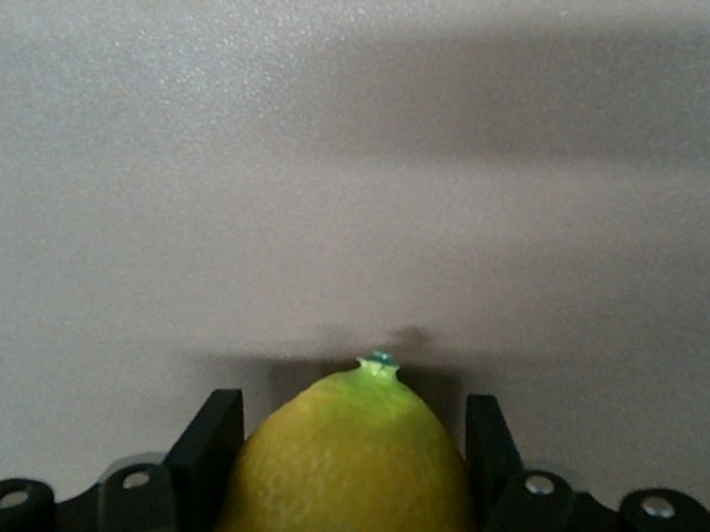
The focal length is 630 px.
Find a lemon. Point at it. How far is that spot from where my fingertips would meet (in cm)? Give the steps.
Where the fingertips would meet: pixel (353, 441), depth ≈ 16.4 cm
Lemon: pixel (346, 492), depth ≈ 11.5 cm
Ahead = object depth − fingertip depth = 11.5 − 16.4 = -4.9 cm
Right of the fingertips ≈ 0.2 cm
Down from the fingertips ≈ -0.9 cm
Distance = √(ahead² + right² + down²) = √((-4.9)² + 0.2² + (-0.9)²) = 5.0 cm
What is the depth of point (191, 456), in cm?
12.4
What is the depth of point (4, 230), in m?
0.16
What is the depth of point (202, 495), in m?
0.13
